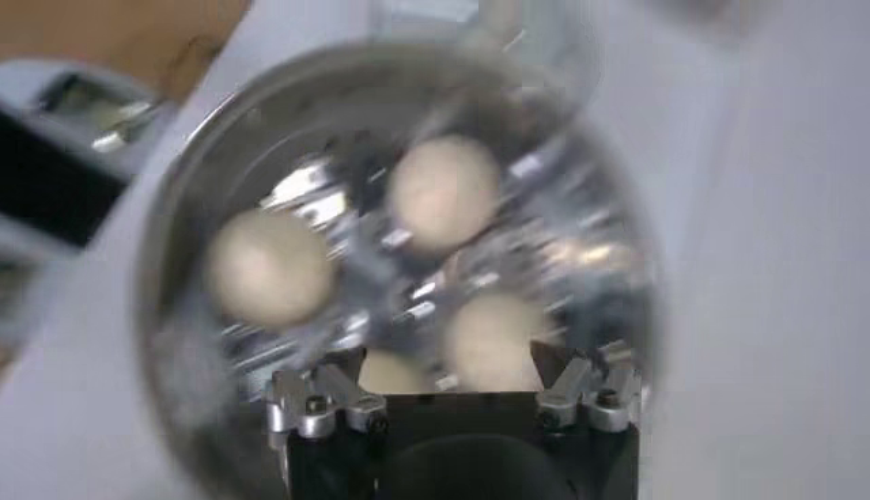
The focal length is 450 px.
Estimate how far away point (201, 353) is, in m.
0.269
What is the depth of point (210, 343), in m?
0.275
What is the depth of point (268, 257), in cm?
25.7
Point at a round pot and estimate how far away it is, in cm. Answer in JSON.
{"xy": [192, 231], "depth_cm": 26.3}
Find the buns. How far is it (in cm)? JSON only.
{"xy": [445, 192], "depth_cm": 28.9}
